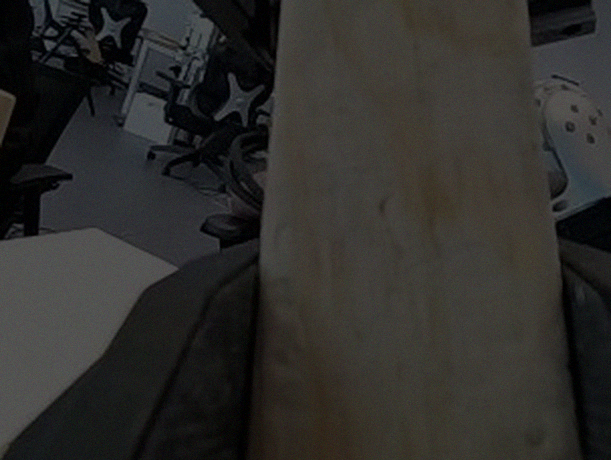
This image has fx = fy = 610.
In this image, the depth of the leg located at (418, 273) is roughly 8.2 cm.
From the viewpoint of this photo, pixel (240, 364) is 8.0 cm away.
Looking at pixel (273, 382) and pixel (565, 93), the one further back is pixel (565, 93).
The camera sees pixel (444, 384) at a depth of 7.7 cm.
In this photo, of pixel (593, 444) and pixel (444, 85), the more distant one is pixel (444, 85).
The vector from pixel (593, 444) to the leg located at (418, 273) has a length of 3.0 cm.
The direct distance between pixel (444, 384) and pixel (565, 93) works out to 22.9 cm.
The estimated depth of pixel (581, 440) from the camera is 7.2 cm.
